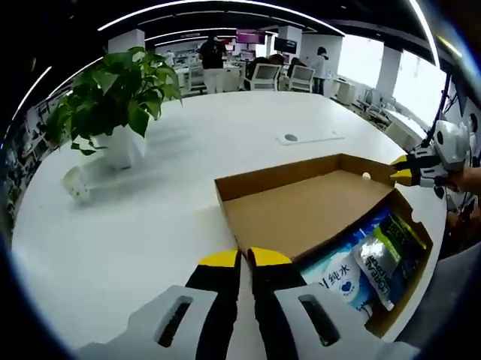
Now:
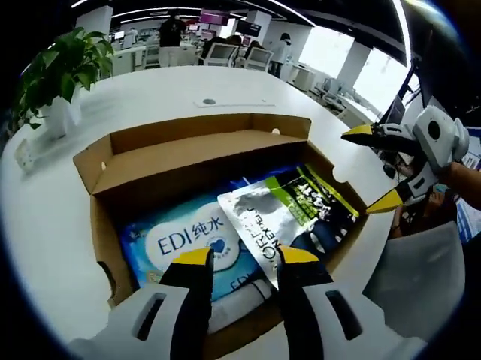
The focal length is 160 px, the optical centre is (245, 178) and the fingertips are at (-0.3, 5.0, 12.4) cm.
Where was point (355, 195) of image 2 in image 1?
[425, 232]
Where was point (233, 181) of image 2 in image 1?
[354, 234]
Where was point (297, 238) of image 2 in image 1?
[395, 272]
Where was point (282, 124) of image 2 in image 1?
[373, 170]
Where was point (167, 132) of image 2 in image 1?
[273, 179]
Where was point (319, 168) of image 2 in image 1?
[403, 212]
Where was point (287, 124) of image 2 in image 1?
[377, 171]
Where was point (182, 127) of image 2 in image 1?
[285, 173]
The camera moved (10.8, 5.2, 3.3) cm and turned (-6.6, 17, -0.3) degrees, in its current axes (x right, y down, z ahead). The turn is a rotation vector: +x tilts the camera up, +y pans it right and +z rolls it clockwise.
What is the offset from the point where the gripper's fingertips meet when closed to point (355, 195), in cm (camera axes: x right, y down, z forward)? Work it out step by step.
Match in image 1: (425, 232)
Lens distortion: too large to triangulate
Depth by eye: about 18.4 cm
Right of the camera: about 15.4 cm
Down from the camera: about 2.3 cm
From the fingertips = (right, down, depth) - fingertips = (15.4, 2.3, 18.4) - (-0.3, 5.0, 12.4) = (15.7, -2.7, 6.0) cm
If I closed now, would that point be between the fingertips? no
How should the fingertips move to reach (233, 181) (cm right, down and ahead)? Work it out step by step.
Match in image 1: (354, 234)
Lens distortion: too large to triangulate
Depth by eye: about 18.7 cm
Right of the camera = (x - centre x) * depth / focal length = (233 - 245) * 18.7 / 160 = -1.4 cm
Down from the camera = (y - centre y) * depth / focal length = (181 - 178) * 18.7 / 160 = 0.4 cm
From the fingertips = (right, down, depth) - fingertips = (-1.4, 0.4, 18.7) - (-0.3, 5.0, 12.4) = (-1.1, -4.6, 6.3) cm
If I closed now, would that point be between the fingertips? no
